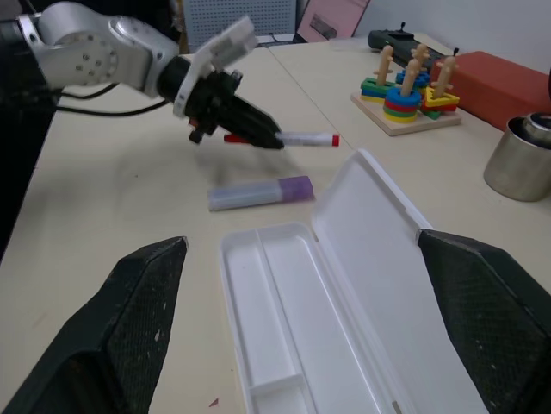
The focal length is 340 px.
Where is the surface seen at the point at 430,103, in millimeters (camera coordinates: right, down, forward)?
(232, -155, 491)

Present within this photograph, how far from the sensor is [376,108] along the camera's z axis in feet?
1.70

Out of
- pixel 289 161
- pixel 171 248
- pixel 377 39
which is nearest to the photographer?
pixel 171 248

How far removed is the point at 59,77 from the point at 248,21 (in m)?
0.17

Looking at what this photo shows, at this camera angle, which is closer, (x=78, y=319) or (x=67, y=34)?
(x=78, y=319)

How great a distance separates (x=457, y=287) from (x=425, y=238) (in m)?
0.02

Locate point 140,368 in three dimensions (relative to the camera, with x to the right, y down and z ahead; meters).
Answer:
(-0.027, 0.032, 0.069)

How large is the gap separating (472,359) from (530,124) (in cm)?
39.3

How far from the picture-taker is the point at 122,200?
372 mm

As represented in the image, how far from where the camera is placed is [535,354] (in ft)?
0.20

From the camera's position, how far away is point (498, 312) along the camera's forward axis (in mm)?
67

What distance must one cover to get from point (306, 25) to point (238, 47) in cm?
97.3

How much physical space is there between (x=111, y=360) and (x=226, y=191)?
310 millimetres

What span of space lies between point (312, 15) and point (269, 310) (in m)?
1.11

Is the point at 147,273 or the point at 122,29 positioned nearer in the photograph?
the point at 147,273

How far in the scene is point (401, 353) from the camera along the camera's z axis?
22.0cm

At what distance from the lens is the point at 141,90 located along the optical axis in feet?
1.14

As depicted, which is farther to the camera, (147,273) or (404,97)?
(404,97)

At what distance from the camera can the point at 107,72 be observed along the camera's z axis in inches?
12.40

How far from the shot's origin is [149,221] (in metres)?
0.35

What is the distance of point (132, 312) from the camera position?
6.6 centimetres

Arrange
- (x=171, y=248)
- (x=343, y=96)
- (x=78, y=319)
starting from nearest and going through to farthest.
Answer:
1. (x=78, y=319)
2. (x=171, y=248)
3. (x=343, y=96)

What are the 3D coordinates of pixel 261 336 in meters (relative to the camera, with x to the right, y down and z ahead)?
(-0.008, 0.096, 0.256)
